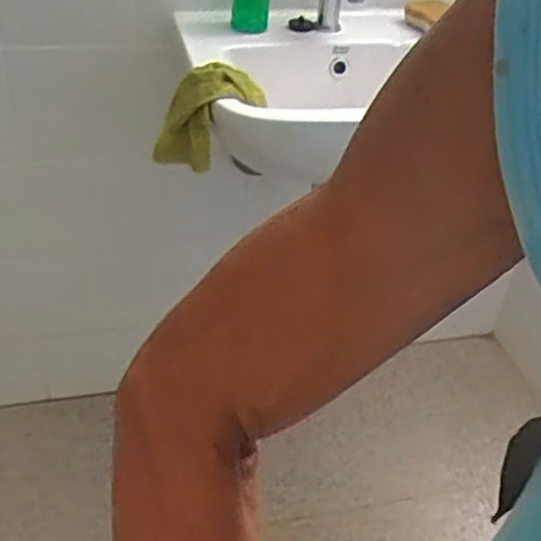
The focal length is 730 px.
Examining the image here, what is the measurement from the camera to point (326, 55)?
1113 millimetres

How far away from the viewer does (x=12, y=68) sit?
3.639 ft

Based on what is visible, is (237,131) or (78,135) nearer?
(237,131)

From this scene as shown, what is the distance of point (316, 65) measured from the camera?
1097 mm

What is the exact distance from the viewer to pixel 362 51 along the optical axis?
3.684ft

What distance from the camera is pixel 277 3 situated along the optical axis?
110.5cm

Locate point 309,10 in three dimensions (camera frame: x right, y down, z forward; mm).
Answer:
(62, -417, 1160)

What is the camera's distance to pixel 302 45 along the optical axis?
3.654ft

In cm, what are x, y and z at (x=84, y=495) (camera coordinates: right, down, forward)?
(-34.9, 42.2, 137.6)

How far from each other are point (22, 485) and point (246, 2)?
96.6cm

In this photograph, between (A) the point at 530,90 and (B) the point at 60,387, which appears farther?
(B) the point at 60,387

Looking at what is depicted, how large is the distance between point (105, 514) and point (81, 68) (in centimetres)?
79.5

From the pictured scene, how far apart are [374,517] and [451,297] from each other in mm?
1158

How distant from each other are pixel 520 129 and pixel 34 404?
4.855 ft

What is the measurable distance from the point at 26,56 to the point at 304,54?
1.388ft

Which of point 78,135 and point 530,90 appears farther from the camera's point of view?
point 78,135

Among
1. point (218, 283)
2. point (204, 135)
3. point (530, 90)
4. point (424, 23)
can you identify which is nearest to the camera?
point (530, 90)

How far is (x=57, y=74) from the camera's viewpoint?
3.832ft

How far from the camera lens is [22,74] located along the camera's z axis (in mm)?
1130

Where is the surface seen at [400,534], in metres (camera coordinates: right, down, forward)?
(0.233, 0.474, 1.334)

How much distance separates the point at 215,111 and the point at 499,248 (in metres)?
0.665

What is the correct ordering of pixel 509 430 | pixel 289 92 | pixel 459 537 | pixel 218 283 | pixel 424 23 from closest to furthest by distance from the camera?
pixel 218 283 → pixel 289 92 → pixel 424 23 → pixel 459 537 → pixel 509 430

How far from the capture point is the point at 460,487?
1.409 meters
